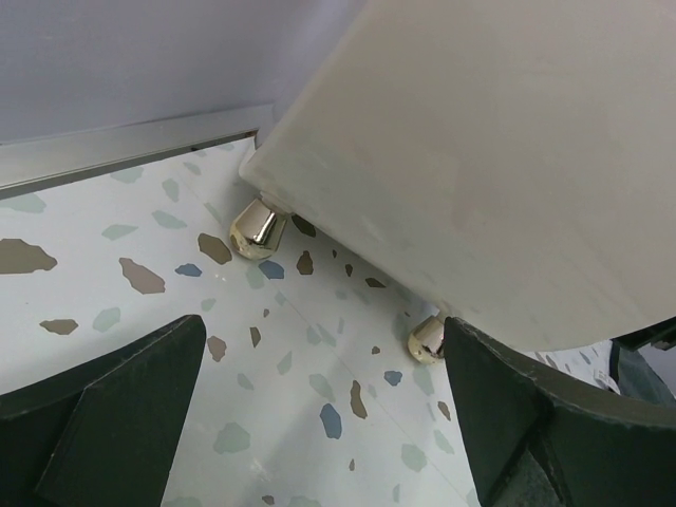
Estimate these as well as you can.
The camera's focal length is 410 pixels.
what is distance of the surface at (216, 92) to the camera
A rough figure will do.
Around 28cm.

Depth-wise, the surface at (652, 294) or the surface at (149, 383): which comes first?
The nearer one is the surface at (149, 383).

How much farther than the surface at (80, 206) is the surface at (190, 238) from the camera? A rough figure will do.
by 3cm

